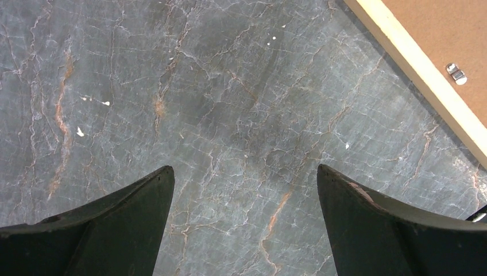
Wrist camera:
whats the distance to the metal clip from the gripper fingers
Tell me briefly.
roughly 223 mm
